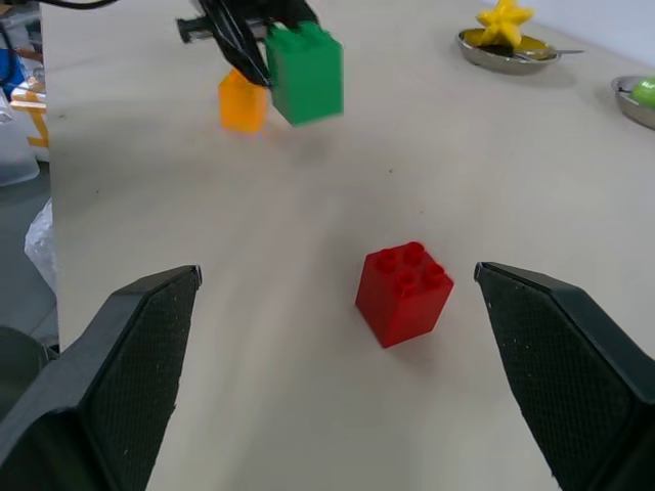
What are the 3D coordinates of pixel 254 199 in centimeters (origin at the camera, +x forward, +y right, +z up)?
(28.2, -4.7, 3.1)

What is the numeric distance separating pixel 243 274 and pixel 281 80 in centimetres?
11.1

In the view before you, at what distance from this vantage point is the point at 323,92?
0.229m

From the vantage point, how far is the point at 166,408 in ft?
0.257

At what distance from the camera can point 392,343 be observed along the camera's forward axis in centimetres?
20.5

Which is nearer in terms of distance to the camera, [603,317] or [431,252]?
[603,317]

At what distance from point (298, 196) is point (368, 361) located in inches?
5.33

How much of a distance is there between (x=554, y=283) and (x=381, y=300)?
11.8cm

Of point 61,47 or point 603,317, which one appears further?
point 61,47

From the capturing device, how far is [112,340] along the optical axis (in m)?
0.064

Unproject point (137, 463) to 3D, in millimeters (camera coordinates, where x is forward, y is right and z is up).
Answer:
(66, -30, -36)

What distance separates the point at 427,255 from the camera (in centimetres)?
20.2

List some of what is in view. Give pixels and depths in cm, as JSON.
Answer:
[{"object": "orange-yellow cube", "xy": [243, 100], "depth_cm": 33.2}]

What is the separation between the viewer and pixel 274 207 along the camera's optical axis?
0.279 m

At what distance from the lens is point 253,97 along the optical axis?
0.332 meters

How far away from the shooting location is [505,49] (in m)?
0.556

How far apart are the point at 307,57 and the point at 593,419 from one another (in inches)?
7.96

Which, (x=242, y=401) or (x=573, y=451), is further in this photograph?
(x=242, y=401)
